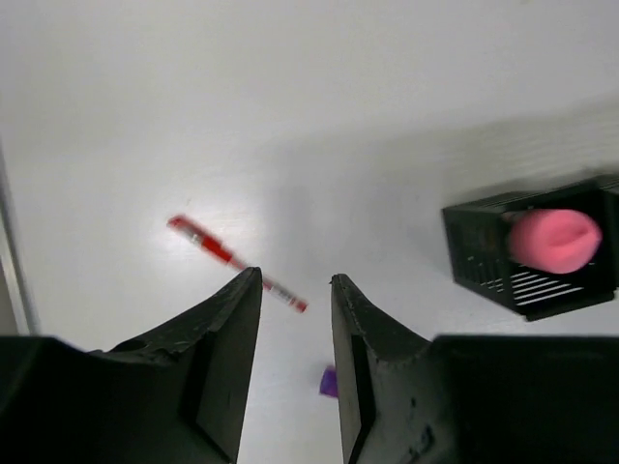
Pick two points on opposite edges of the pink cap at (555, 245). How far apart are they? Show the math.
Real size ≈ 4.0 cm
Opposite edges: (555, 210), (555, 273)
Size in pixels = 273 − 210 = 63 px
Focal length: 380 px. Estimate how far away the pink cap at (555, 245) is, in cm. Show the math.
Distance from the camera = focal length × real size ÷ size in pixels = 380 × 4.0 ÷ 63 = 24.1 cm
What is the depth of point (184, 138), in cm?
34.5
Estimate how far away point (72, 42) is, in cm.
33.3
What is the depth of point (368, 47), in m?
0.344
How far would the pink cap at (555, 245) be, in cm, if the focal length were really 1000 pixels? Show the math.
Distance from the camera = focal length × real size ÷ size in pixels = 1000 × 4.0 ÷ 63 = 63.5 cm
